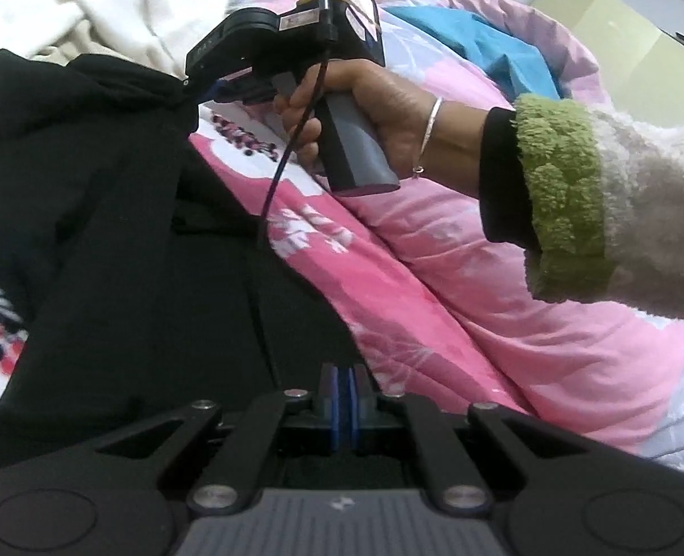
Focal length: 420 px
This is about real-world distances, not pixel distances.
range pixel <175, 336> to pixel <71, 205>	4.4 in
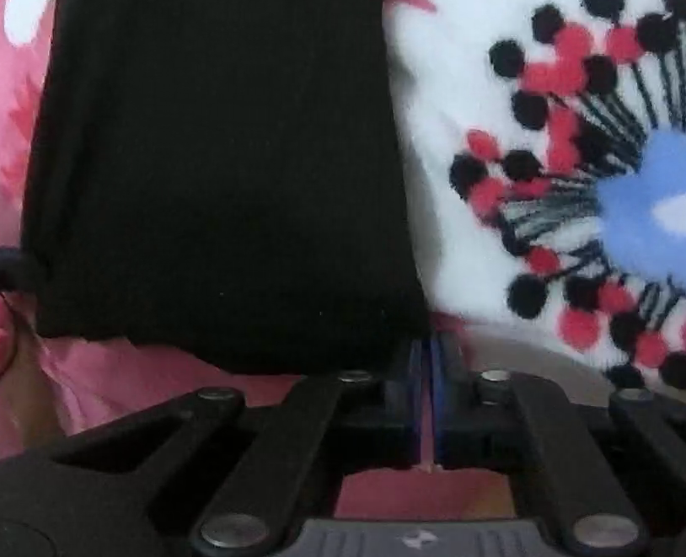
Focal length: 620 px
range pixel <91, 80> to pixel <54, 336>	5.3 in
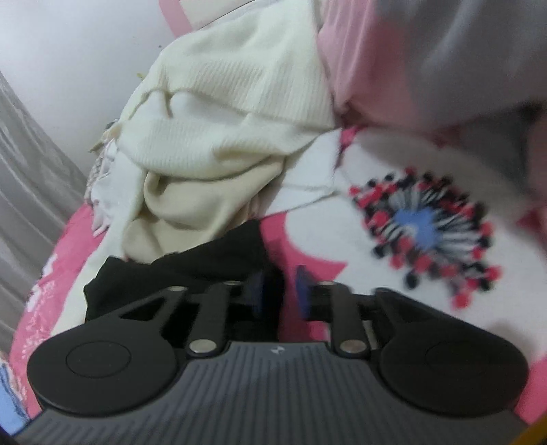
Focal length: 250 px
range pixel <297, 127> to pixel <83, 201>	59.4 in
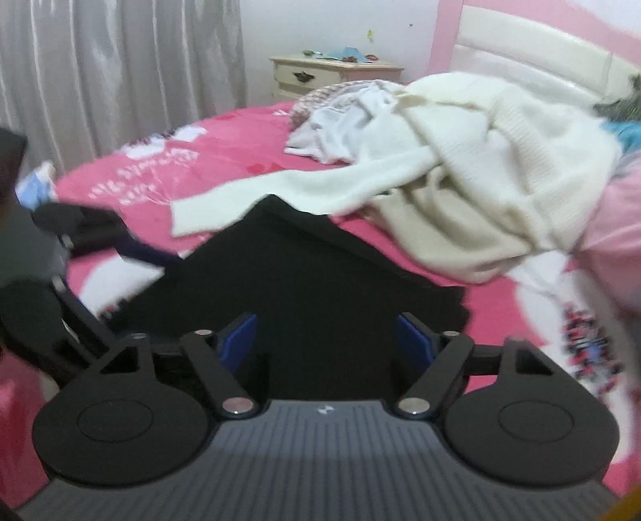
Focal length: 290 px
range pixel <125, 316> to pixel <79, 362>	4.4 in
